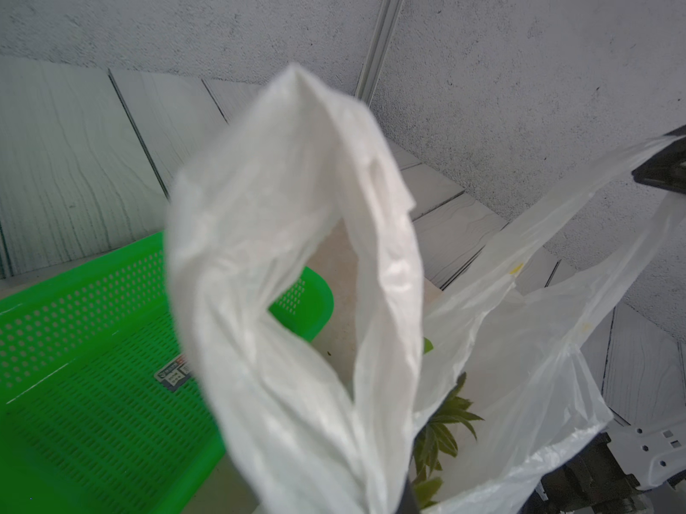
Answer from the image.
The real-world distance between point <48, 387> and point <47, 230> is approximately 208 millimeters.
Between point <53, 185> and point <489, 215>, the one more in the foreground is point <53, 185>.
Point <127, 119> appears at a camera distance of 439 millimeters.
The camera sees point <48, 387> at a depth of 340 millimeters.
Measured from the camera, point <47, 230> is 433 millimeters away.
